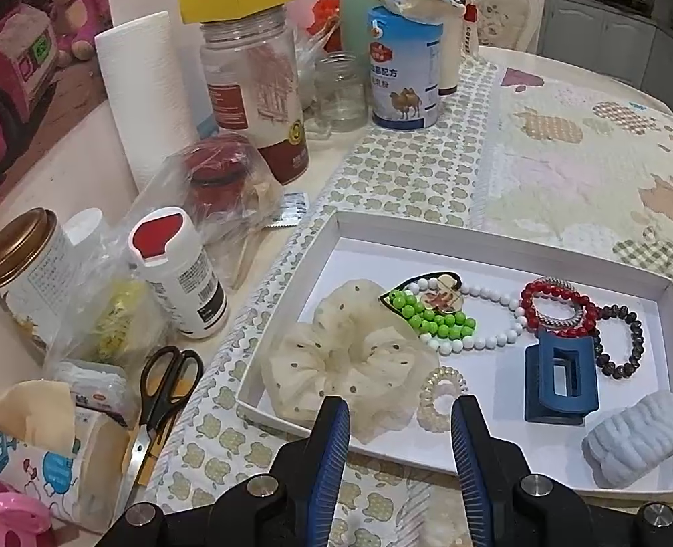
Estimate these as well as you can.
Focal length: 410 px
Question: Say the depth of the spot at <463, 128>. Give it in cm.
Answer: It's 55.1 cm away.

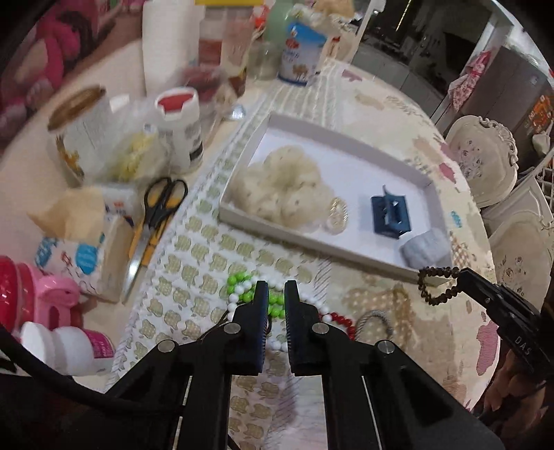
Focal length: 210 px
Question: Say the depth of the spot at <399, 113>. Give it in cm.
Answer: It's 53.2 cm away.

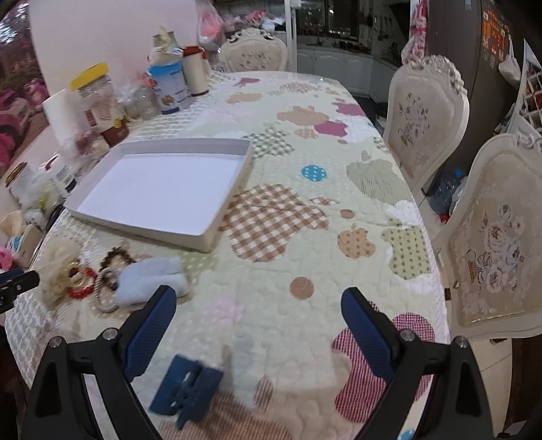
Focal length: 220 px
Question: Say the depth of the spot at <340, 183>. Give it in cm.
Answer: It's 32.8 cm away.

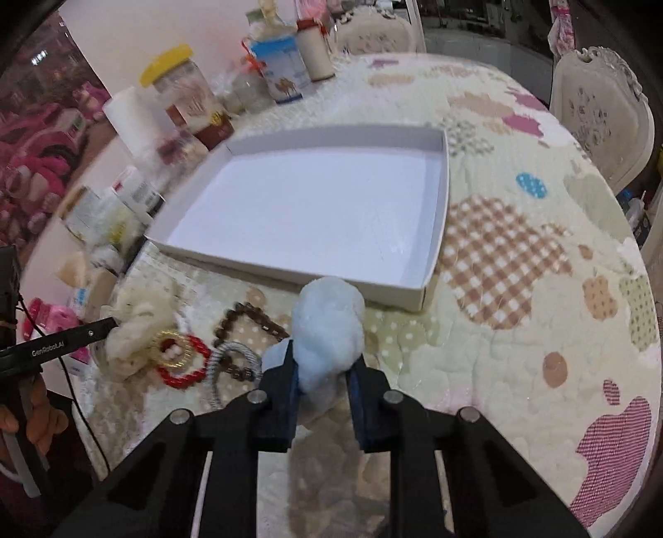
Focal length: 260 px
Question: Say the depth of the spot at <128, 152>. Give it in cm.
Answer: It's 37.8 cm away.

